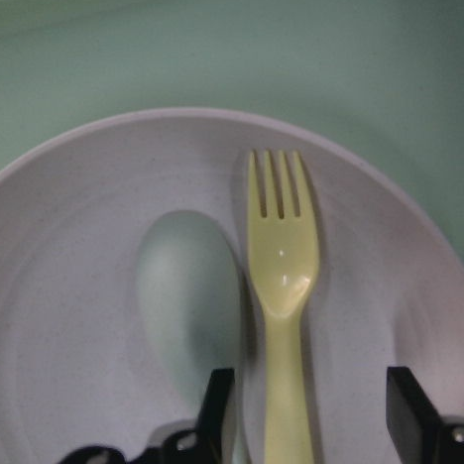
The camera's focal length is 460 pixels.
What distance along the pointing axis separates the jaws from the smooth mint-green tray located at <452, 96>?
1.6 centimeters
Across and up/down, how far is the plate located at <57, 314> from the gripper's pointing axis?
9.2 centimeters to the left; 2.5 centimeters up
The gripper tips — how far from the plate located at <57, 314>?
9.6 centimeters
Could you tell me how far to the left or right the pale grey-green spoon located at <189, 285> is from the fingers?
4.1 centimeters to the left
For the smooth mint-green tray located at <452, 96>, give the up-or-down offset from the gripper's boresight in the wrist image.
10.4 centimeters up
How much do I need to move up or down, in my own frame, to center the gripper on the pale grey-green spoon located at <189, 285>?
3.8 centimeters up
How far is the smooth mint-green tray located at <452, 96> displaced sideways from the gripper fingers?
5.1 centimeters to the right
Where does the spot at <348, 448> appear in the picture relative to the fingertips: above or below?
below
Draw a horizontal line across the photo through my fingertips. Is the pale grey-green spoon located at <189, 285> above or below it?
above
